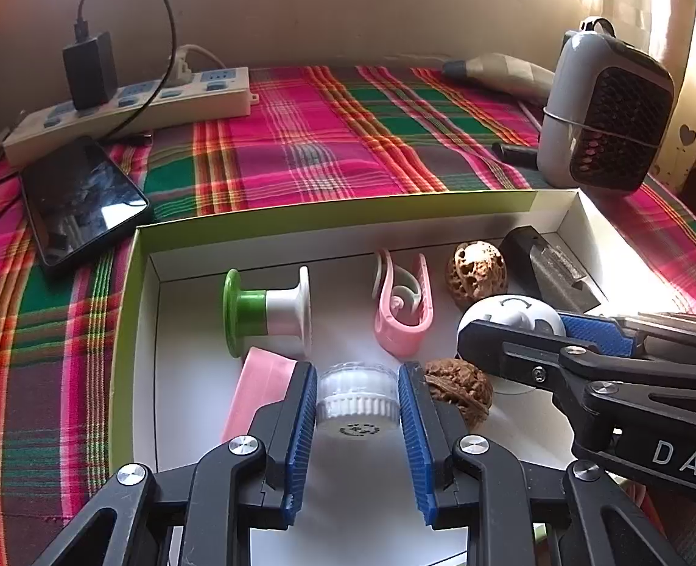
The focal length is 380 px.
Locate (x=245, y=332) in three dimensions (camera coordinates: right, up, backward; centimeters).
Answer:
(-3.6, -1.8, -13.0)

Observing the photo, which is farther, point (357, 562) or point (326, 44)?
point (326, 44)

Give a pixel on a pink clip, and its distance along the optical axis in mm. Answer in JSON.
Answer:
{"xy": [403, 306], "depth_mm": 153}

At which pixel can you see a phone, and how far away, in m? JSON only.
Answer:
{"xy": [80, 199], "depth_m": 0.194}

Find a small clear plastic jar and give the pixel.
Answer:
(355, 400)

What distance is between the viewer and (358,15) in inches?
15.67

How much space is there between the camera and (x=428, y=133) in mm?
301

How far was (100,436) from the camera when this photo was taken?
11.5 centimetres

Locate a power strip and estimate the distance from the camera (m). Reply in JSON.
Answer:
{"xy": [130, 105], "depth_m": 0.259}

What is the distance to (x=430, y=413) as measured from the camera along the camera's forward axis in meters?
0.091

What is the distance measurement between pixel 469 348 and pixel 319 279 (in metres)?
0.077

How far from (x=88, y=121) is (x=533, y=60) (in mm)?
638

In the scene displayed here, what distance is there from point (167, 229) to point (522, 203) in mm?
182

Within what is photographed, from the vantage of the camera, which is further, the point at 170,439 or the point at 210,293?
the point at 210,293

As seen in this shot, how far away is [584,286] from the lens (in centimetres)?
16.0

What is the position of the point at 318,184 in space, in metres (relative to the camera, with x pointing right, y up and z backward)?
(-0.018, 0.061, -0.227)

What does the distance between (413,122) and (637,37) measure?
0.397 meters

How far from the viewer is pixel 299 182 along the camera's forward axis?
227mm

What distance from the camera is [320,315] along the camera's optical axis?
0.533 ft

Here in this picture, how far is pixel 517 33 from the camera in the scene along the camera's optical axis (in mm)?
455

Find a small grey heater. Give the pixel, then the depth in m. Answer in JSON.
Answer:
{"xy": [604, 108], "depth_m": 0.200}

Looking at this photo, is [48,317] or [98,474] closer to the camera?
[98,474]
